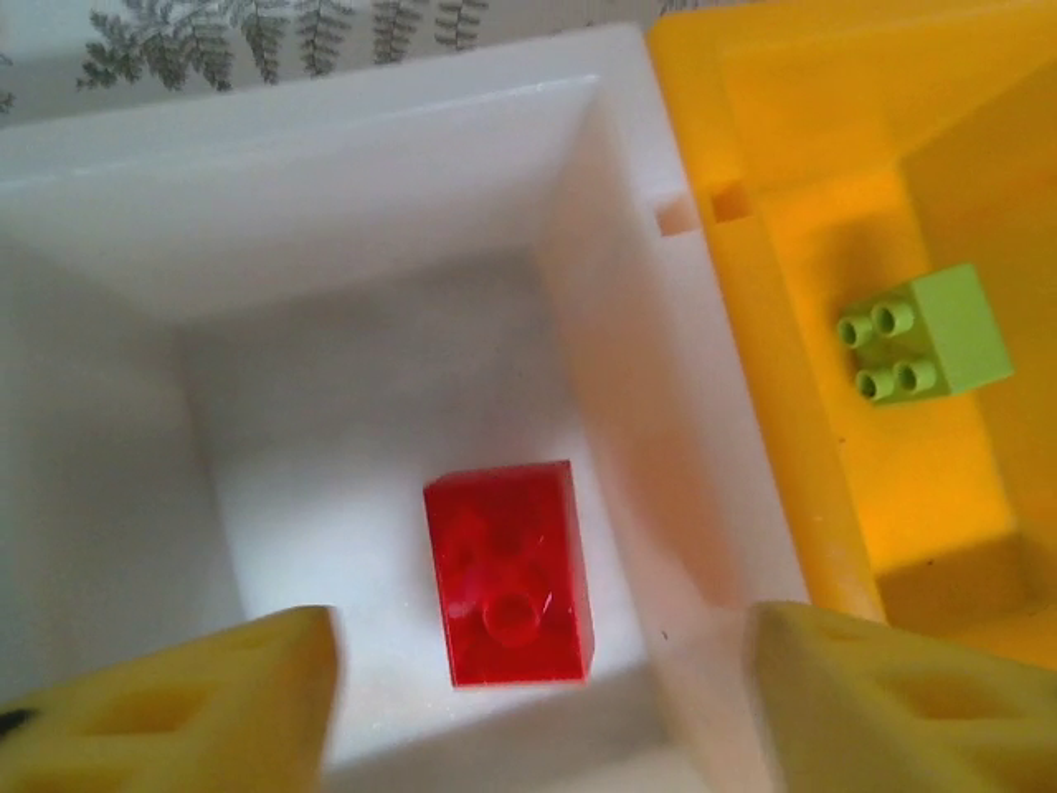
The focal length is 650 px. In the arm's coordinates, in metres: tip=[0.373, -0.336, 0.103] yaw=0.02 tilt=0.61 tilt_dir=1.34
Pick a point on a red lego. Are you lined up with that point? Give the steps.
Red lego: pixel (506, 570)
Going straight down, the gripper lands at: (520, 600)
Error right in the image ~ -0.002 m
Error up in the image ~ 0.006 m
Image right, in the arm's axes = (cos(yaw), sin(yaw)) = (cos(0.02), sin(0.02)) = (1.000, 0.020)
Image up, in the arm's axes = (-sin(yaw), cos(yaw)) = (-0.020, 1.000)
Move = error right * image right + error up * image up = -0.002 * (1.000, 0.020) + 0.006 * (-0.020, 1.000) = (-0.002, 0.006) m
Target = tip + move = (0.373, -0.336) + (-0.002, 0.006) = (0.371, -0.330) m
Distance to move = sqrt((-0.002)**2 + 0.006**2) = 0.006 m
Lined up (within 0.02 m)? 0.006 < 0.02, so yes
